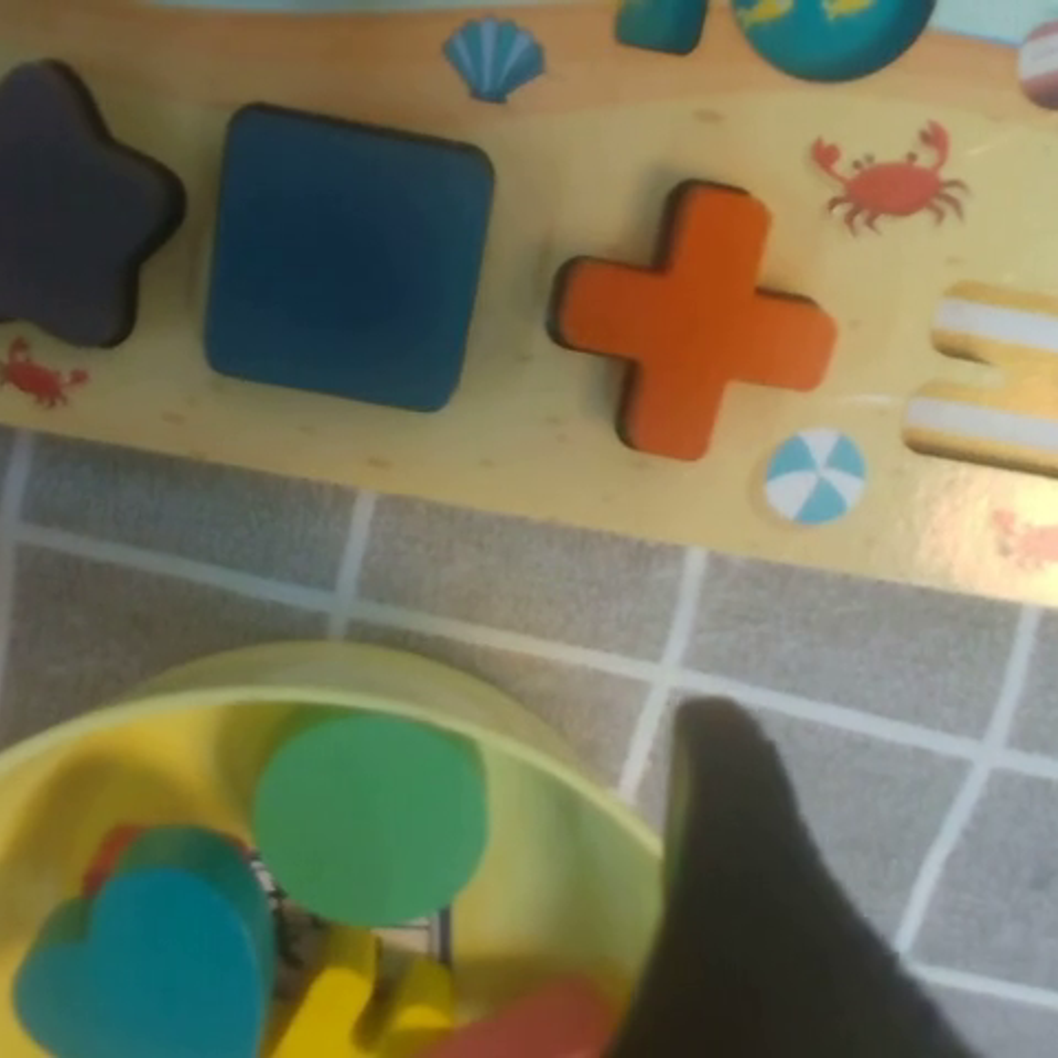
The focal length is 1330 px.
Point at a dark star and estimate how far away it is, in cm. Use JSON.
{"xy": [31, 197], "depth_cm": 16.7}
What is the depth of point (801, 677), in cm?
19.6
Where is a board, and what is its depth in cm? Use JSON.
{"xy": [415, 452], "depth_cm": 18.3}
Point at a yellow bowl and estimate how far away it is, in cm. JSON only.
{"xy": [501, 728], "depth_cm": 15.7}
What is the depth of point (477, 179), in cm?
16.7
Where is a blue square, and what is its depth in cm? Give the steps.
Pixel: (347, 254)
Endpoints: (319, 391), (367, 127)
Apparent size = sqrt((367 - 319)^2 + (391 - 127)^2) = 268 px
Physical size: about 3.3 cm
Distance = focal length * physical size / apparent size = 1330 * 3.3 / 268 = 16.4 cm
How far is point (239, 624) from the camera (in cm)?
19.5
